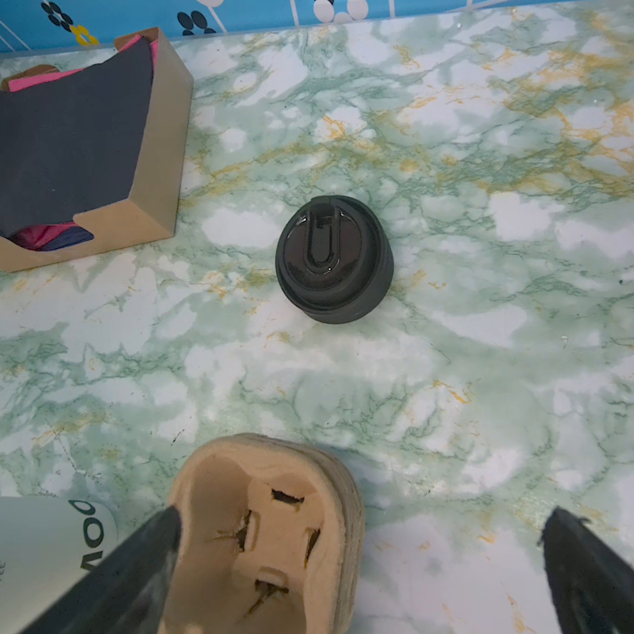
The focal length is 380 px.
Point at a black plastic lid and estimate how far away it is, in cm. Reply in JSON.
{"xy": [334, 252], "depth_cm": 27.6}
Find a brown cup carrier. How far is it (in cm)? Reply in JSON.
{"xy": [266, 499], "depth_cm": 23.1}
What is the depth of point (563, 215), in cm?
29.0
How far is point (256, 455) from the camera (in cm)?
19.9
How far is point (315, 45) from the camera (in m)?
0.415
